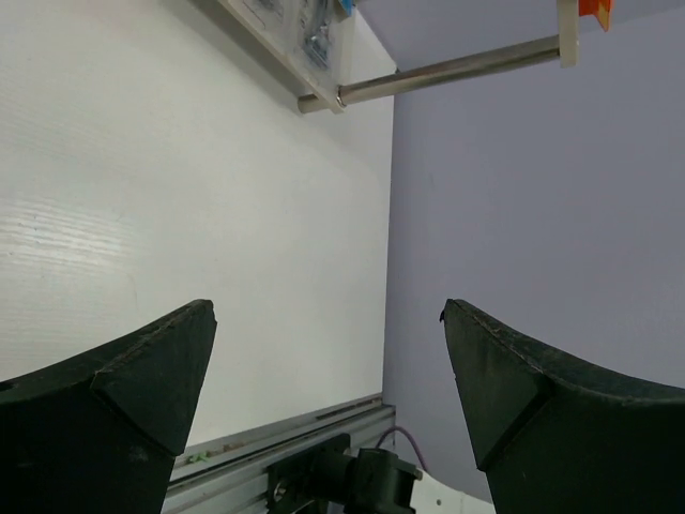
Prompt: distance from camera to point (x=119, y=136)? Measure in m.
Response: The camera is 0.354 meters from point (x=119, y=136).

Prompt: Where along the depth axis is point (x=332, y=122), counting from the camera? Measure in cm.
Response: It's about 67.1 centimeters away.

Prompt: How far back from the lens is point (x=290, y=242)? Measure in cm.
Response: That's 57.0 centimeters.

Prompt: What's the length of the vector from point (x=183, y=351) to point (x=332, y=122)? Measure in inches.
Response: It's about 23.8 inches.

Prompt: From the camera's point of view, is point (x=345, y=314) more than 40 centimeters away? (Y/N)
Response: Y

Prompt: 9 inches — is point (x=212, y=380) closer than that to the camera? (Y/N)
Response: N

